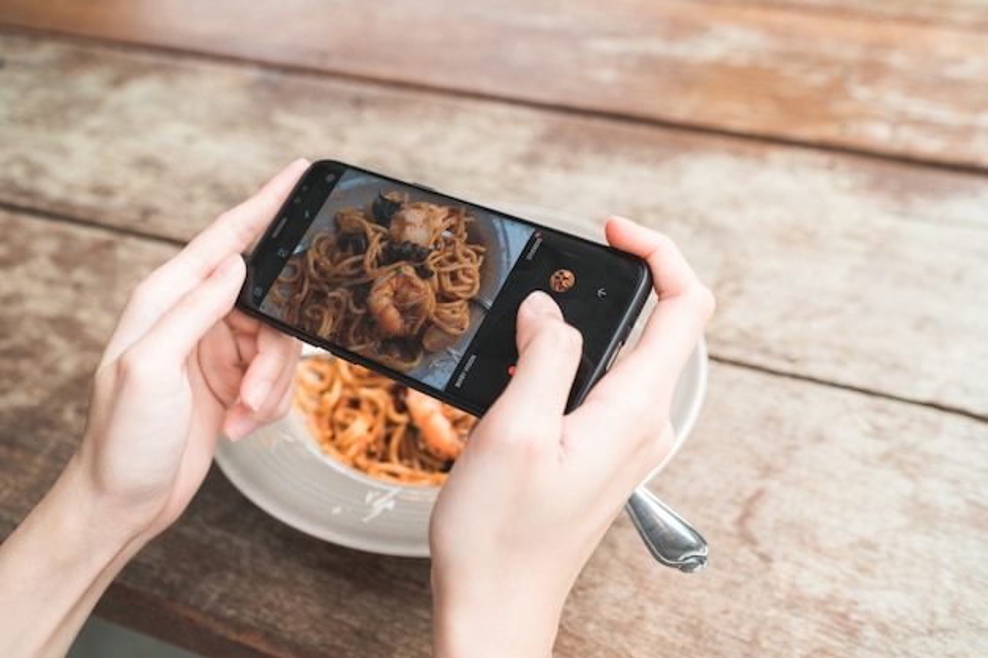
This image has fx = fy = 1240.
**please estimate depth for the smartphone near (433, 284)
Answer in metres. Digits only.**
0.508

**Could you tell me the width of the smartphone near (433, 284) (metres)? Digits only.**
0.080

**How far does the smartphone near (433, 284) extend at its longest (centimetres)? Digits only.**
16.0

